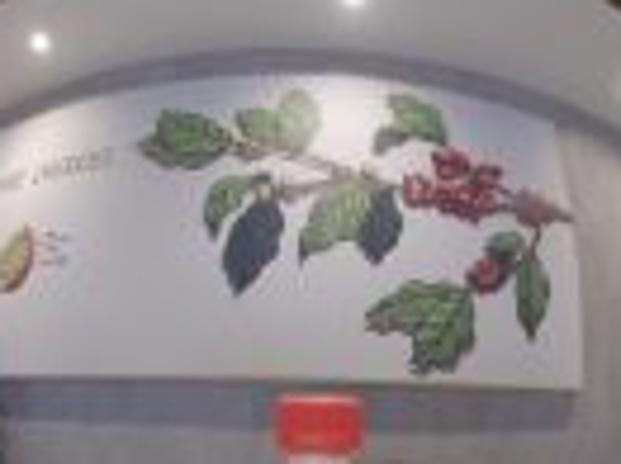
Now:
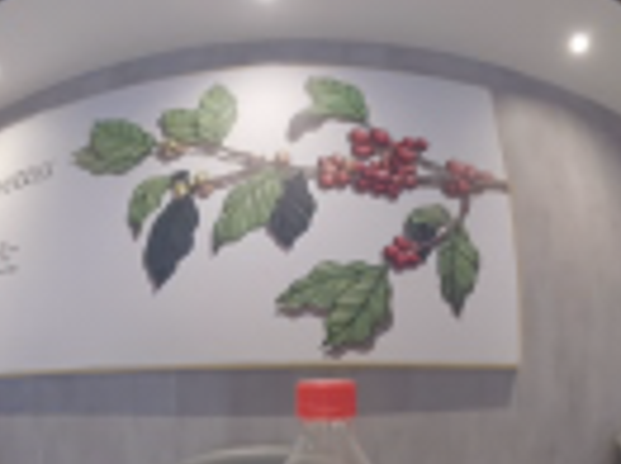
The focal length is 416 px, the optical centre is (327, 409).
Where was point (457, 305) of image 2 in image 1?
[531, 329]
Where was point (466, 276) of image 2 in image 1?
[539, 302]
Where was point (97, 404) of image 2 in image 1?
[160, 415]
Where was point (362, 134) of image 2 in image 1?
[444, 156]
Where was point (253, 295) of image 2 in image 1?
[341, 308]
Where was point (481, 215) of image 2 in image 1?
[550, 244]
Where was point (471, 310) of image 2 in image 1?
[543, 334]
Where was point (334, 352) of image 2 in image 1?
[419, 371]
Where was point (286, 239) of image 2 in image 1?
[376, 253]
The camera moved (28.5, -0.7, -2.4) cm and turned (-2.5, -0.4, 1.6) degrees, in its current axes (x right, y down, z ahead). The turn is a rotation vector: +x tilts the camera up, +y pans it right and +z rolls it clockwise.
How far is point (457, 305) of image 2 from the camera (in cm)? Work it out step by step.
Match in image 1: (531, 329)
Lens distortion: too large to triangulate
Estimated depth ≈ 134.9 cm
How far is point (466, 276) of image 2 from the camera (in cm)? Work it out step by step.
Match in image 1: (539, 302)
Lens distortion: too large to triangulate
Estimated depth ≈ 134.0 cm
